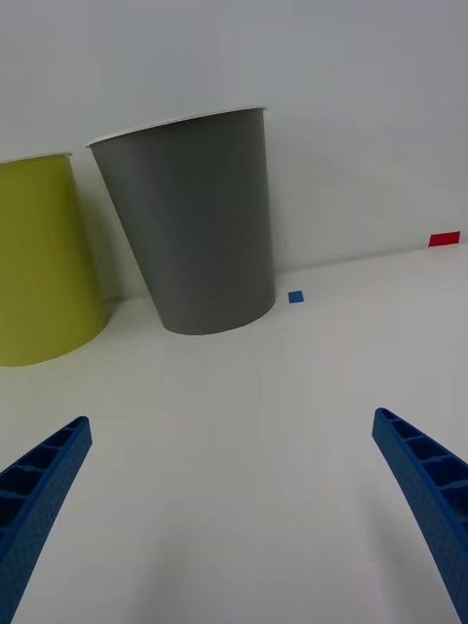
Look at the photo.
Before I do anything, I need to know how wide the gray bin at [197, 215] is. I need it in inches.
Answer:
6.5
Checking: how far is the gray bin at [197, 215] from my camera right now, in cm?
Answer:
39.2
